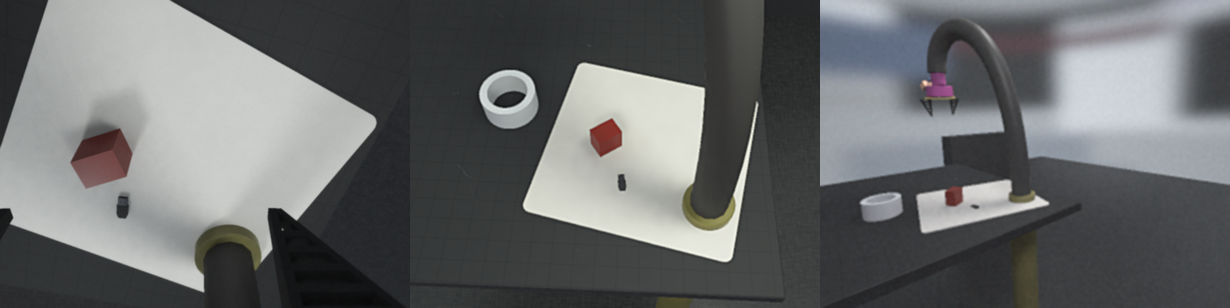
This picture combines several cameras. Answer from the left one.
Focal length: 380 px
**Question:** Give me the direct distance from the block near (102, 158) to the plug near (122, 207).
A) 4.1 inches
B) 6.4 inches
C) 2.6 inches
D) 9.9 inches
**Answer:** A

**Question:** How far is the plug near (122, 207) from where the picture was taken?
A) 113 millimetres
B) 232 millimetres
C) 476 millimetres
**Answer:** C

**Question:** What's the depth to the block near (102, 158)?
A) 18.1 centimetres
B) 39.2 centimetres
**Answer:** B

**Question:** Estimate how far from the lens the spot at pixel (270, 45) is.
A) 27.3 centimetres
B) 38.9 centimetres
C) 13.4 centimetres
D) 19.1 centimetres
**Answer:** B

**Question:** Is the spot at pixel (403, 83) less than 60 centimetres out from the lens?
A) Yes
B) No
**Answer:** A

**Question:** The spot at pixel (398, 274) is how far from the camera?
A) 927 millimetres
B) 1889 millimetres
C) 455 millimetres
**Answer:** B

